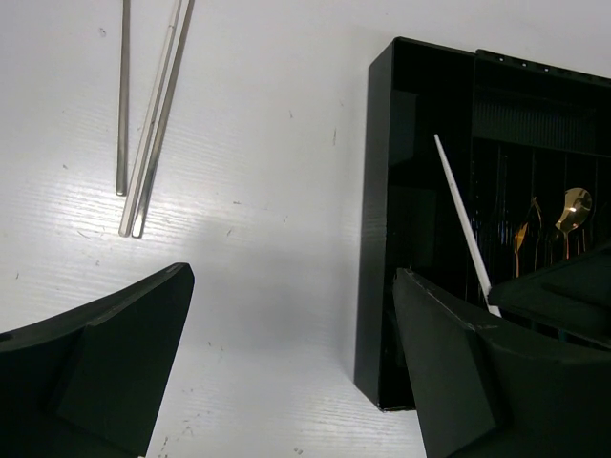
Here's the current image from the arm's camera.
Q: Give the along-axis distance from the fingertip plane to the gold spoon at x=578, y=199.
A: 0.190 meters
Q: The gold spoon at x=578, y=199, left or right of the fingertips, and how much?
A: Right: 0.286 meters
